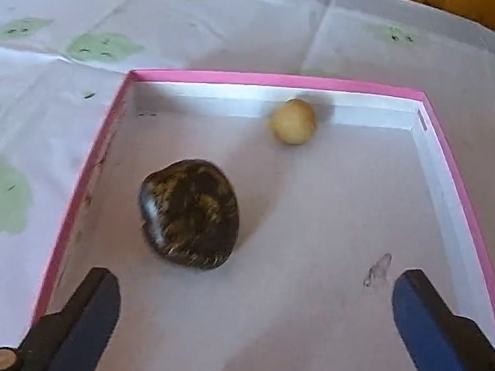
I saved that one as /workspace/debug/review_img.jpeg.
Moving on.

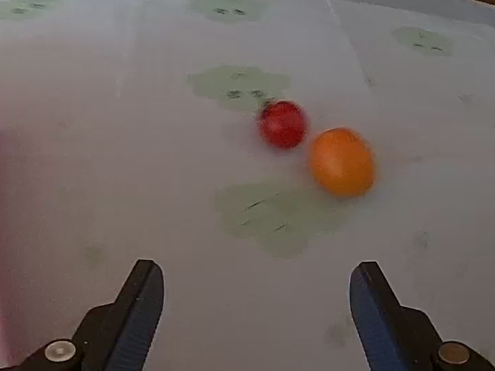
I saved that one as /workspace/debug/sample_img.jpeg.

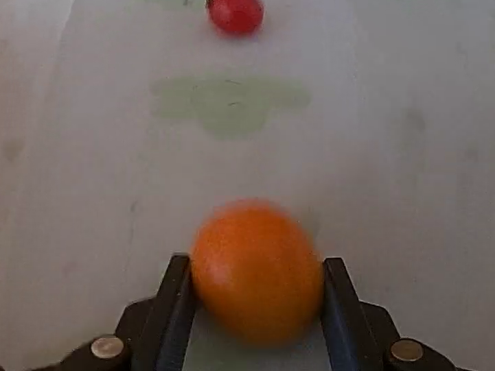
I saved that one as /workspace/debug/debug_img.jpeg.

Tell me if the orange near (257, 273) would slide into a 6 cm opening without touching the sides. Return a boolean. true
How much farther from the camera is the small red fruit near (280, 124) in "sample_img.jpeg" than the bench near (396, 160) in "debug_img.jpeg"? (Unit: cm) 7.2
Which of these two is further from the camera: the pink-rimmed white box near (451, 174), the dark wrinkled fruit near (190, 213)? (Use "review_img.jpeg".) pink-rimmed white box
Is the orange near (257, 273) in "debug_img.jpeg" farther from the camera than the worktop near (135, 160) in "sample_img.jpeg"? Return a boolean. false
